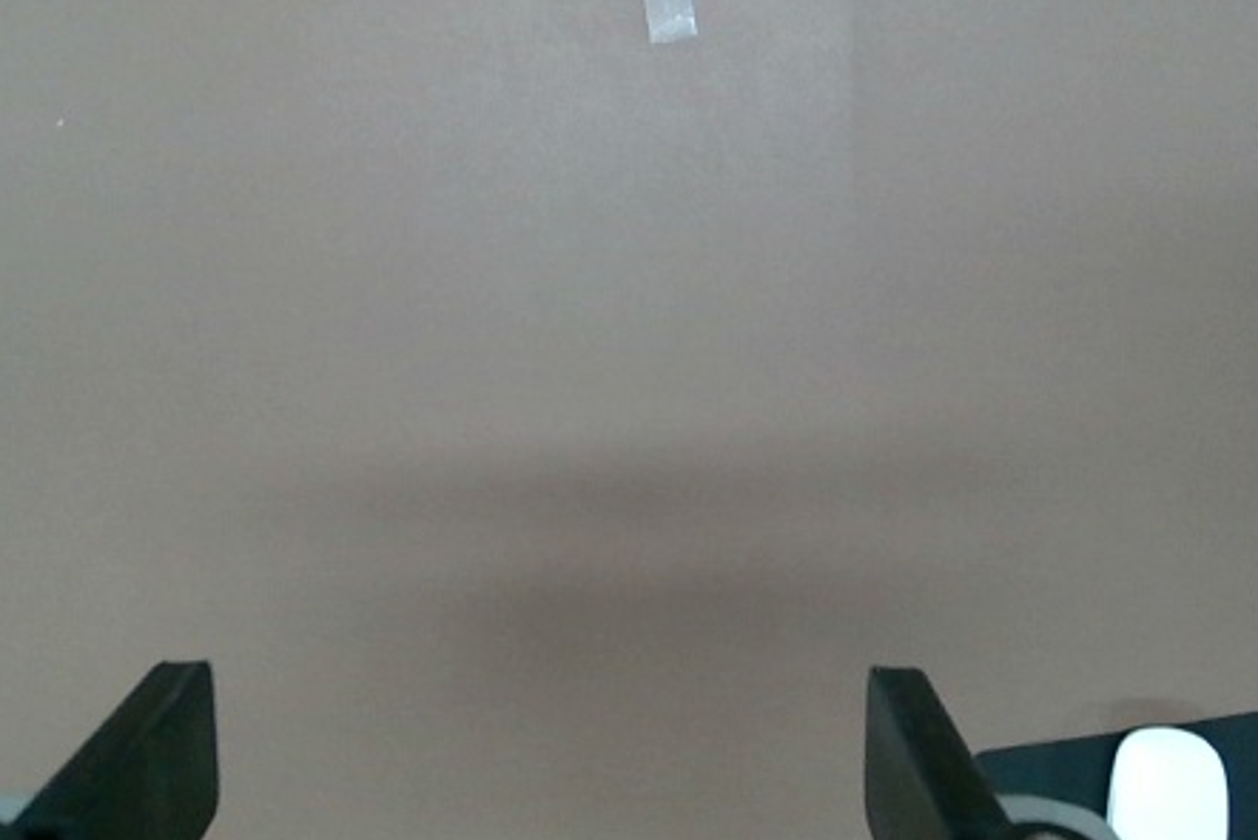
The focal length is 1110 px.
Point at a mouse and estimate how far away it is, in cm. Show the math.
Position in the image: (1168, 787)
Endpoints: (1108, 817), (1228, 817)
Span in the image = 1228 - 1108 = 120 px
True span: about 6.1 cm
Depth = focal length * true span / span in the image = 1110 * 6.1 / 120 = 56.4 cm
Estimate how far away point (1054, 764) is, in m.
0.575
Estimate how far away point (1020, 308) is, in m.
0.564
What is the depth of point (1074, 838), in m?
0.105
